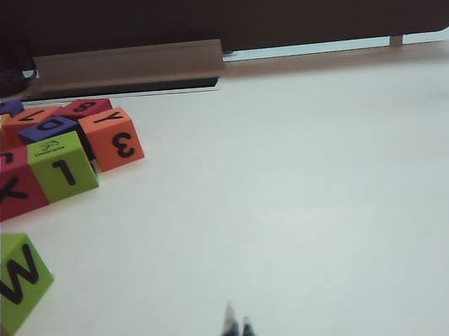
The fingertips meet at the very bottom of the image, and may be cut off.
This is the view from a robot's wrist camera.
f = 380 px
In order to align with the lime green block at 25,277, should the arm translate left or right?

left

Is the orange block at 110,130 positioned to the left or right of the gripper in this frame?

left

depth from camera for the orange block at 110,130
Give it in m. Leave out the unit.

0.424

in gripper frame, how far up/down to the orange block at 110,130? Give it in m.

down by 0.091

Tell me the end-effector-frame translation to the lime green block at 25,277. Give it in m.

left by 0.170, down by 0.119 and forward by 0.131

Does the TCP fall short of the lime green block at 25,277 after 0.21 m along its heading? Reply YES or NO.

NO.

